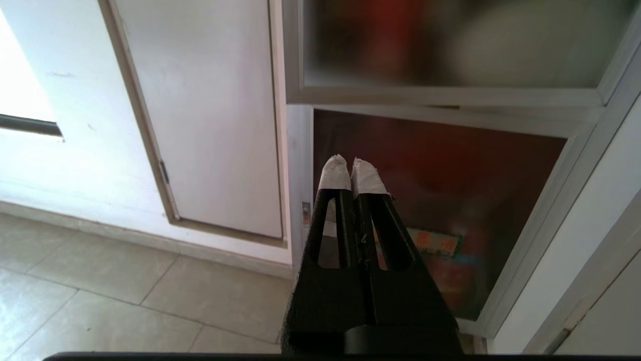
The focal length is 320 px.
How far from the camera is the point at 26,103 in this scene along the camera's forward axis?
4.510ft

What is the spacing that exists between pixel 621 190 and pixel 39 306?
1.911 metres

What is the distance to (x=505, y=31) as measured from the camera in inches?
24.93

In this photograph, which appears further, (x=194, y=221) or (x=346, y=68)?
(x=194, y=221)

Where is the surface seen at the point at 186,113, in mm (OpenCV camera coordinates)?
(-485, -243, 1150)

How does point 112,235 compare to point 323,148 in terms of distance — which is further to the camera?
point 112,235

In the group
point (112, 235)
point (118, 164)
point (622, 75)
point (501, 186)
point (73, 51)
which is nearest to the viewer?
point (622, 75)

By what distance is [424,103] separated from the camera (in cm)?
71.1

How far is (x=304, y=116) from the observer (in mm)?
802

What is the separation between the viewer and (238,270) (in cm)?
148.3

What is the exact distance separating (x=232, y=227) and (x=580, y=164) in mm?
1217

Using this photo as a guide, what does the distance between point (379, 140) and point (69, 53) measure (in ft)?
3.591

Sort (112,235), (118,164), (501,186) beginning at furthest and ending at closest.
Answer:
(112,235) > (118,164) > (501,186)

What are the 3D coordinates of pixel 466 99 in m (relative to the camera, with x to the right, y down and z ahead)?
(0.302, -0.175, 0.687)

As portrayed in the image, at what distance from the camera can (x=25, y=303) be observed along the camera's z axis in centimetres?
132.2

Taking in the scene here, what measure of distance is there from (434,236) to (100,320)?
4.273 ft

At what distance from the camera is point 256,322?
128.9cm

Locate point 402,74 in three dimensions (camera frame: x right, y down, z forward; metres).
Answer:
(0.177, -0.242, 0.730)

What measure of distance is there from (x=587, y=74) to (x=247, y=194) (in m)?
1.077

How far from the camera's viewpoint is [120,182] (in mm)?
1395

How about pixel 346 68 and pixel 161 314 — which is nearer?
pixel 346 68

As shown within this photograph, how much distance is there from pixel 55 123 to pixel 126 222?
0.518 m

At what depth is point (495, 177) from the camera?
2.506 ft
